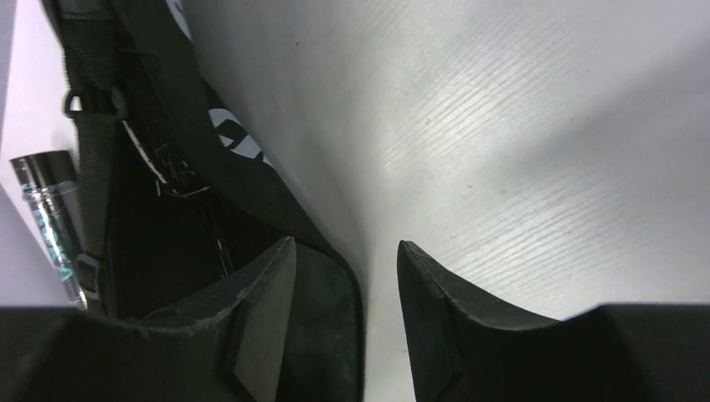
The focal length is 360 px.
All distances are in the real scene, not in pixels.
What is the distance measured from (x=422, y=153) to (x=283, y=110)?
128mm

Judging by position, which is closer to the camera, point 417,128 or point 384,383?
point 417,128

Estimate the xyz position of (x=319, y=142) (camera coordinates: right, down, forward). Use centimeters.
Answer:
(-2.7, -4.7, 29.5)

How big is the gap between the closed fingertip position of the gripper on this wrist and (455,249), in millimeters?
134

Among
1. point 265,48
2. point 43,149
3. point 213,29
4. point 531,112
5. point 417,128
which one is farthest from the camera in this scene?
point 43,149

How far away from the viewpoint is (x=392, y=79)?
0.247m

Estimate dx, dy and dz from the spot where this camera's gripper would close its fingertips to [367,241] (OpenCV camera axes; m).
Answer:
(0.016, 0.015, 0.147)

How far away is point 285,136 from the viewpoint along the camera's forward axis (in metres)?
0.313

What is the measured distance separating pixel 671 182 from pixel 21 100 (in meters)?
0.831

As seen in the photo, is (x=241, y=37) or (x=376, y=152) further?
(x=241, y=37)

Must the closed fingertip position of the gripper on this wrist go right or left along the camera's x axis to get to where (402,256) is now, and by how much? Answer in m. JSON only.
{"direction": "right", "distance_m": 0.022}

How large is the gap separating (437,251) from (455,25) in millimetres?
151

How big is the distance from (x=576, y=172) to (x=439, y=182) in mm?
81

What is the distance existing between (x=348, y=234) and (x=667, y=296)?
209mm

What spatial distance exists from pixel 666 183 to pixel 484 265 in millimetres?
110

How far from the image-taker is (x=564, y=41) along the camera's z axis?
191mm

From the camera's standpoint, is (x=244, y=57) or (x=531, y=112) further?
(x=244, y=57)

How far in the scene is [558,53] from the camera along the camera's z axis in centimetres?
19.3

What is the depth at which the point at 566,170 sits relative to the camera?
0.679 ft

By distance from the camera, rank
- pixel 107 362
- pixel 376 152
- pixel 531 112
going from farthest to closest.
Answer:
pixel 376 152 > pixel 531 112 > pixel 107 362

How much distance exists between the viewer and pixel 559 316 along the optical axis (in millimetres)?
232

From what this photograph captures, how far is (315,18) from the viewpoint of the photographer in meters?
0.266

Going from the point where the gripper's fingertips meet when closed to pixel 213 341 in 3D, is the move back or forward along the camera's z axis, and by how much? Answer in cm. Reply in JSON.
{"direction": "back", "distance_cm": 8.9}

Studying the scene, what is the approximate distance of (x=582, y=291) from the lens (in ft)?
0.724

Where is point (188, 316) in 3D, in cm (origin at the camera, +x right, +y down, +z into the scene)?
(-3.1, 2.2, 6.9)

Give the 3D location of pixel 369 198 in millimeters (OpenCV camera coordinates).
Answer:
(14, -2, 284)

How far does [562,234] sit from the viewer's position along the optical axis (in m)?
0.218
